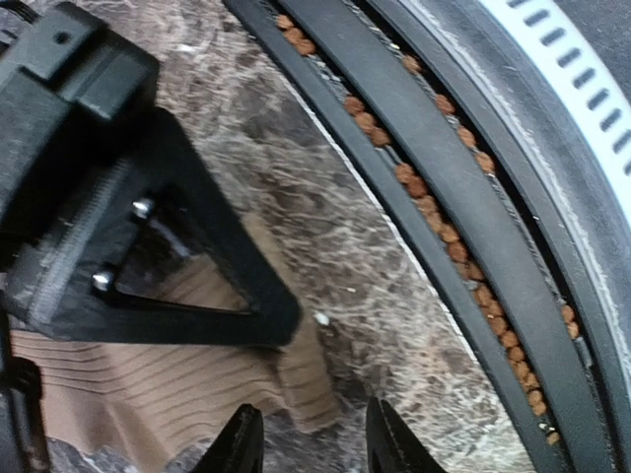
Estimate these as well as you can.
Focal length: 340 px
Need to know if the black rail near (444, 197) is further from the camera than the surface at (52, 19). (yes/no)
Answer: yes
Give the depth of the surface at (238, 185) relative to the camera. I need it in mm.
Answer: approx. 130 mm
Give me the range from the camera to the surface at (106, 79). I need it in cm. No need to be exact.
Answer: approx. 5 cm
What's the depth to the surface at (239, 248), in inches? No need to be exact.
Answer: approx. 4 in
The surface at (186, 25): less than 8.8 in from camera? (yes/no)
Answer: yes
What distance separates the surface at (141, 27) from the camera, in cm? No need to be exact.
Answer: approx. 14 cm
